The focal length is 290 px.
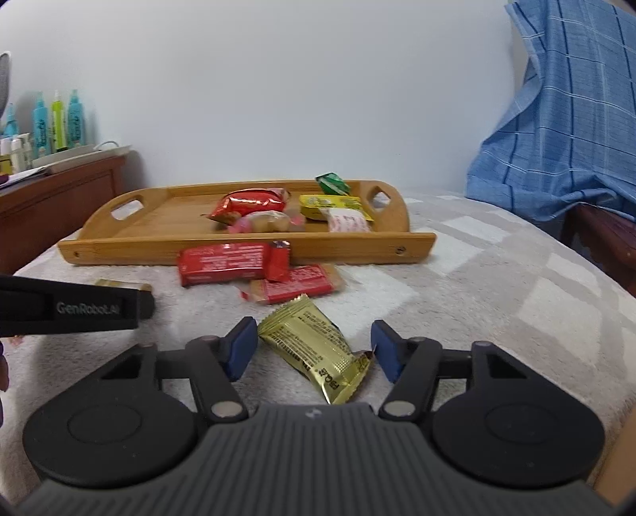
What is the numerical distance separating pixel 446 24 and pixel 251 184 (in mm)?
635

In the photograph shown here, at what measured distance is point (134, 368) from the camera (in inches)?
2.98

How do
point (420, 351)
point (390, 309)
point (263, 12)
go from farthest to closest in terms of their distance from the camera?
point (263, 12) > point (390, 309) > point (420, 351)

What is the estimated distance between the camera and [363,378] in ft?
0.396

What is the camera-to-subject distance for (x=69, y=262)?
0.241 m

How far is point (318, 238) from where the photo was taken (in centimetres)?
23.1

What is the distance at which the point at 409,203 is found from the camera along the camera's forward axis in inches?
17.48

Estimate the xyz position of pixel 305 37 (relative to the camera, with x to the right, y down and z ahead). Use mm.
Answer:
(-20, -502, 558)

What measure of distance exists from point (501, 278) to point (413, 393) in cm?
21.8

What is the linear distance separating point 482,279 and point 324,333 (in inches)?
6.54

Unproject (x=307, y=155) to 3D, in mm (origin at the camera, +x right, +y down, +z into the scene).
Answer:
(-16, -230, 678)

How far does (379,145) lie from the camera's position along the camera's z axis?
0.665 meters

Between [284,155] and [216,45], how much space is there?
13.35 inches

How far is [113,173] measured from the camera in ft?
1.859

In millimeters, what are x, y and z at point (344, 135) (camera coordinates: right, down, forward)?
(71, -275, 658)

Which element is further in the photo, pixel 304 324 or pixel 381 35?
pixel 381 35

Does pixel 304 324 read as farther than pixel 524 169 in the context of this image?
No

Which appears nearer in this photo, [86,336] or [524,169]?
[86,336]

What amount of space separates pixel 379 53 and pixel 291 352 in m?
0.696

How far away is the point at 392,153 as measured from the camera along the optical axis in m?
0.671

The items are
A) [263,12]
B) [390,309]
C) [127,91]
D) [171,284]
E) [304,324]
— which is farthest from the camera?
[127,91]

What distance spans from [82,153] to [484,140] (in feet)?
3.112

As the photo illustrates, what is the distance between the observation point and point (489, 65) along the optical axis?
558 millimetres
